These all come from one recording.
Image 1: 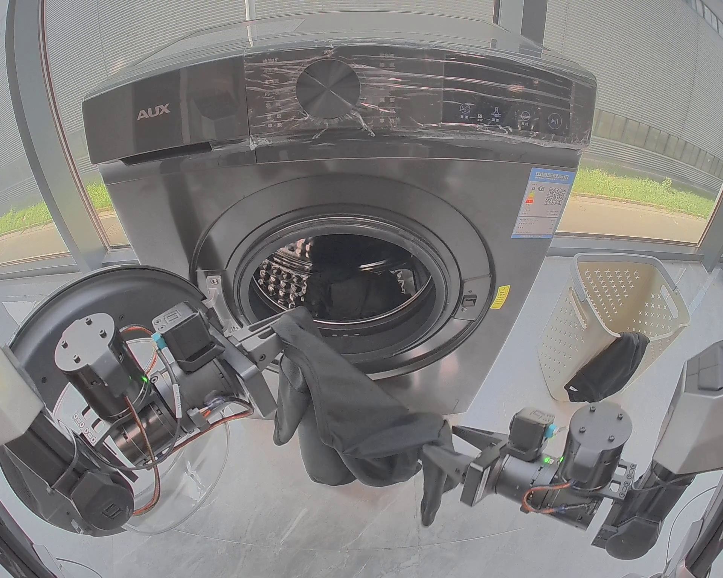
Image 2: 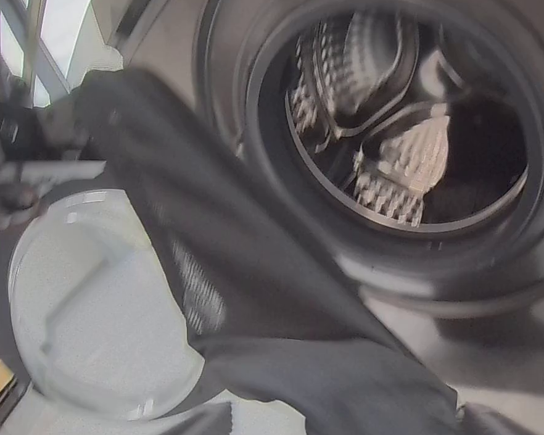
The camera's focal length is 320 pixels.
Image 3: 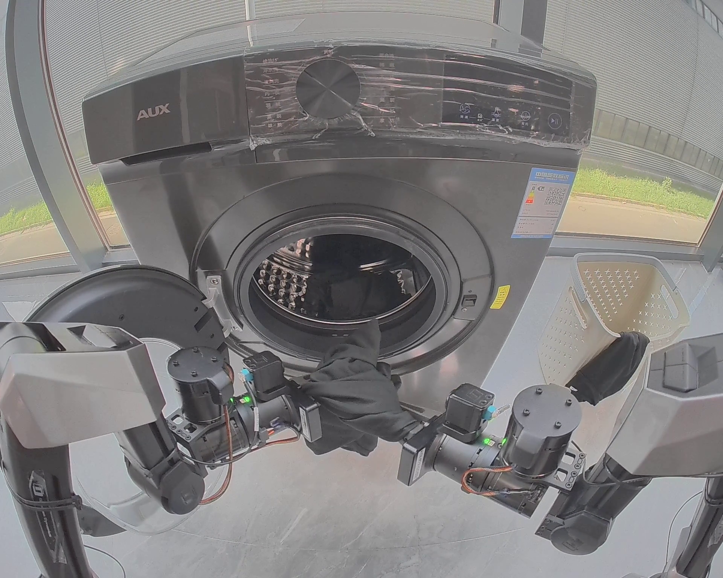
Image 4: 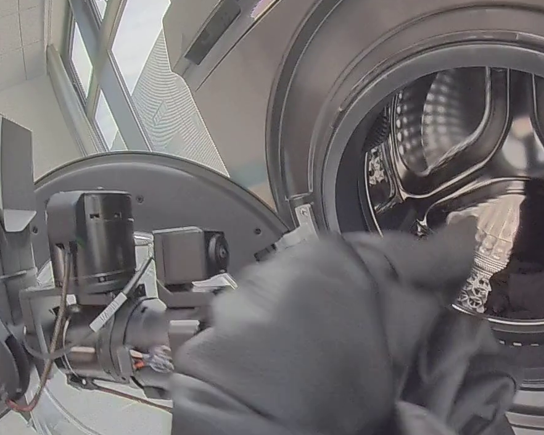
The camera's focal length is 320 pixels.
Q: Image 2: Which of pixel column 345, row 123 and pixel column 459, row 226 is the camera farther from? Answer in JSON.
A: {"value": "pixel column 345, row 123"}
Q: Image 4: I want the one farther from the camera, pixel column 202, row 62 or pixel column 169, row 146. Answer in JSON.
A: {"value": "pixel column 169, row 146"}
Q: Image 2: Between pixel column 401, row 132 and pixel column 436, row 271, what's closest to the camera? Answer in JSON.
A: {"value": "pixel column 436, row 271"}
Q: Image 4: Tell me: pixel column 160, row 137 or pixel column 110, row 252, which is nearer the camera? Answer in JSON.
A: {"value": "pixel column 110, row 252"}
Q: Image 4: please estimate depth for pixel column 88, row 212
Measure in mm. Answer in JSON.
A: {"value_mm": 188}
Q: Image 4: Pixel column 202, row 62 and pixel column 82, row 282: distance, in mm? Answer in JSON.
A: {"value_mm": 283}
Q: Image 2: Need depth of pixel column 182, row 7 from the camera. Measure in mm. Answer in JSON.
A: {"value_mm": 306}
